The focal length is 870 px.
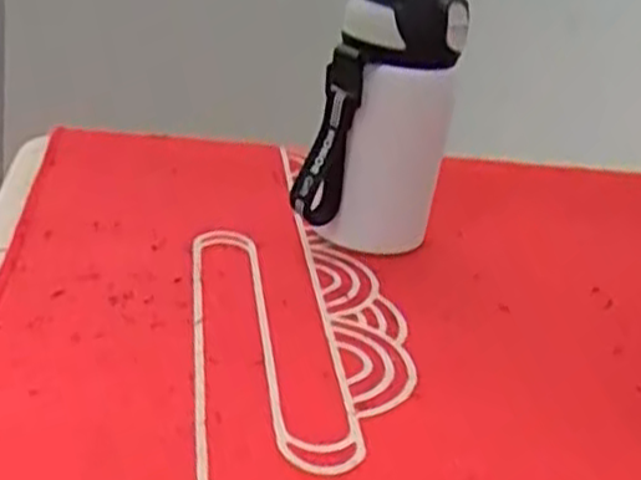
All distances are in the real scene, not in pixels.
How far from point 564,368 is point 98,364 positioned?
0.234 meters

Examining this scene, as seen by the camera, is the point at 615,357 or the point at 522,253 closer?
the point at 615,357

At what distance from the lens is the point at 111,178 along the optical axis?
23.46 inches

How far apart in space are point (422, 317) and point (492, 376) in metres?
0.059

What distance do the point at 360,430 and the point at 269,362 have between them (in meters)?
0.058

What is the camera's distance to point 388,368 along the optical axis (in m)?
0.421

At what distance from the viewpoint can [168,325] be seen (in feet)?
1.414

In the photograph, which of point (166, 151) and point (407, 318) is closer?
point (407, 318)

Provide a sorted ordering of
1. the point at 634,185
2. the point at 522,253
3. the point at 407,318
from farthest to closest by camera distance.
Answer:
the point at 634,185
the point at 522,253
the point at 407,318

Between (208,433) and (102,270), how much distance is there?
151 mm

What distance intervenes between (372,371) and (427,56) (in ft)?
0.633

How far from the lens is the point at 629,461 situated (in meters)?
0.383

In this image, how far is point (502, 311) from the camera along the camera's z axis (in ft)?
1.614

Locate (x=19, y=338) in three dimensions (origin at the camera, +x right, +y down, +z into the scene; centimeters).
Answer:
(-13.8, 4.5, 39.2)

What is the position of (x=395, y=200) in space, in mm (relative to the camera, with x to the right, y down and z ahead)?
(46, -24, 537)

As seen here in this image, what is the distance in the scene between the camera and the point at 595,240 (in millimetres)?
594

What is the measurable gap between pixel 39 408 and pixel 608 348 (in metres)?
0.295

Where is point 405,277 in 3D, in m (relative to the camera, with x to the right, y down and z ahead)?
(0.050, 0.023, 0.516)

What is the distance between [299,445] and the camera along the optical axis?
0.356 m

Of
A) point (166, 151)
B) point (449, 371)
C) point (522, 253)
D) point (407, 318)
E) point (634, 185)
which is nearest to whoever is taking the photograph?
point (449, 371)

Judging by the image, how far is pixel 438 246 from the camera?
54.7cm

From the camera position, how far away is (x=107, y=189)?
1.885 feet

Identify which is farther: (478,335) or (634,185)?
(634,185)
